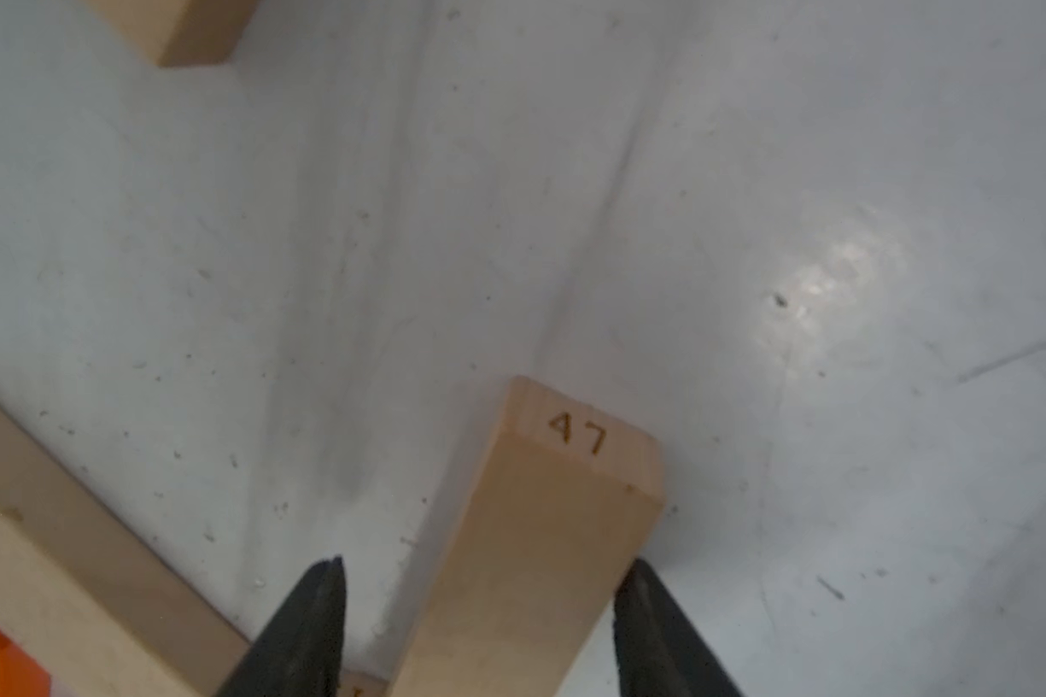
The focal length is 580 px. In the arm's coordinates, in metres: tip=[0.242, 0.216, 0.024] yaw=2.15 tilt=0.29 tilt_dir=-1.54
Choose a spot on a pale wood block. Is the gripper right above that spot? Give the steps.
Pale wood block: pixel (566, 496)
Where the gripper would land: (483, 591)
Gap right in the picture: about 0.013 m
Gap up in the picture: about 0.023 m
Picture right, in the arm's axes = (cos(yaw), sin(yaw)) = (cos(2.15), sin(2.15)) = (-0.547, 0.837)
Picture up, in the arm's axes = (-sin(yaw), cos(yaw)) = (-0.837, -0.547)
Move = gap right * picture right + gap up * picture up = 0.013 * (-0.547, 0.837) + 0.023 * (-0.837, -0.547) = (-0.026, -0.002) m
Target = tip + move = (0.242, 0.216) + (-0.026, -0.002) = (0.216, 0.214) m
Length of the move = sqrt((-0.026)^2 + (-0.002)^2) = 0.026 m
Lined up (within 0.02 m)? 0.026 >= 0.02, so no
